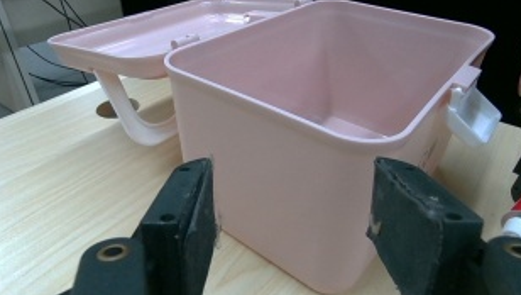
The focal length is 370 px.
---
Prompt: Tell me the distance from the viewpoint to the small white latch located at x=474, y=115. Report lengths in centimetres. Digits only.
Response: 21.8

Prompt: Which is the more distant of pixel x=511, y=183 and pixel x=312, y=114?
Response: pixel x=312, y=114

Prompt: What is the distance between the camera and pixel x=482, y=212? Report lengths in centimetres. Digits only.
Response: 30.2

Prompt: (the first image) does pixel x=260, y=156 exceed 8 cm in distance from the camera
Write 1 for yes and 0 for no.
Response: 1

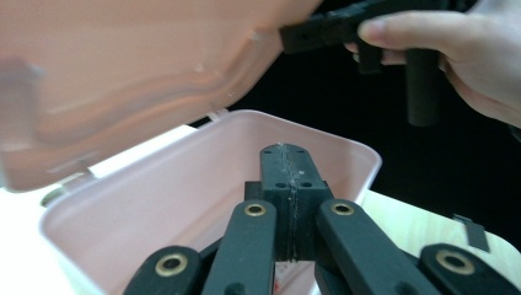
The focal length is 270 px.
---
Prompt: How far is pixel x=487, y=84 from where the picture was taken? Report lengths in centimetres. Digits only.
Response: 16.7

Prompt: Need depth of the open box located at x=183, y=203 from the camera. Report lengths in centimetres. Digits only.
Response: 26.5

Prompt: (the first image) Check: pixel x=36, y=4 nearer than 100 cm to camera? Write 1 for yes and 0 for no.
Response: 0

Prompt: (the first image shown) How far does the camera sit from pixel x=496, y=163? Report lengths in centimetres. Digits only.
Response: 35.8

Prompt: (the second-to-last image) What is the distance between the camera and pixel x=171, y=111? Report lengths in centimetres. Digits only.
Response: 43.0

